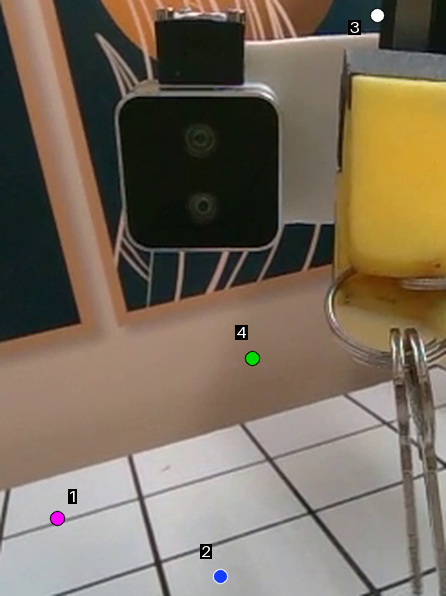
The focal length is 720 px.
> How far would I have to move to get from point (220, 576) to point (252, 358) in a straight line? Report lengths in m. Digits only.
0.309
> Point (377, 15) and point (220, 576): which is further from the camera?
point (377, 15)
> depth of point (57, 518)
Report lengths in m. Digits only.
0.534
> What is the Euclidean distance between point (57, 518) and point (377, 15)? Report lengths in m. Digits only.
0.544
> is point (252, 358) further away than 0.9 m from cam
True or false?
false
